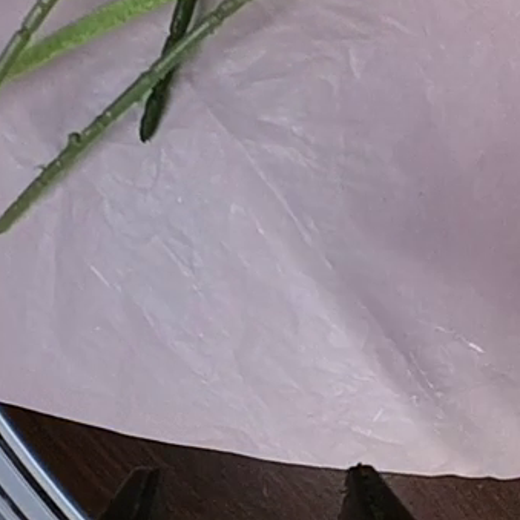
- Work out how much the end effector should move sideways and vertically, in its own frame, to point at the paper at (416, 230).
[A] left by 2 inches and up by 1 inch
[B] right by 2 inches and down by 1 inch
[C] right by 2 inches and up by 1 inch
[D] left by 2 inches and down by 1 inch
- [C]
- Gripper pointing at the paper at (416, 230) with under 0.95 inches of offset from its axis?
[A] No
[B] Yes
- [A]
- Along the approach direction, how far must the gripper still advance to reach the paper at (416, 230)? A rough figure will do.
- 3 inches.
